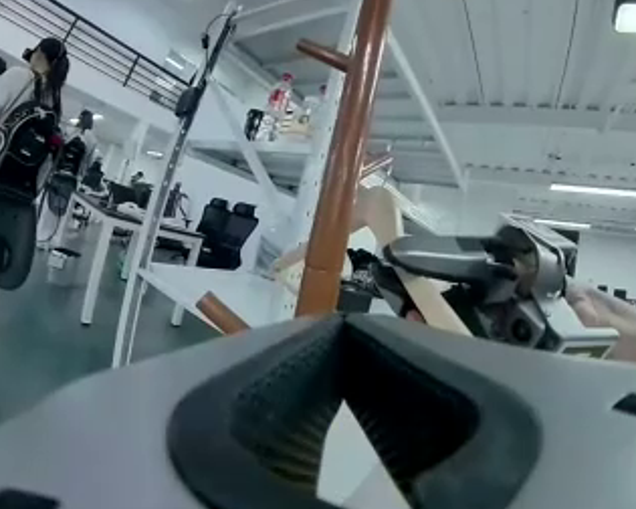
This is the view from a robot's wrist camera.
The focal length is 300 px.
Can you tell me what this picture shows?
A gripper's view of a bright indoor workspace, with a brown post with pegs standing in front of it, metal shelving, desks and chairs behind, and another robotic device to the right.
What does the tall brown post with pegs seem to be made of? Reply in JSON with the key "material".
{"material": "wood"}
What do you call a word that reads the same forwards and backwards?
A palindrome
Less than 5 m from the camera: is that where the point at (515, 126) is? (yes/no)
Yes.
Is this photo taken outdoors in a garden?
No, it's indoors.
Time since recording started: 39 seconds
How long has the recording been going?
The recording has been going for 39 seconds.
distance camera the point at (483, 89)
2.34 m.
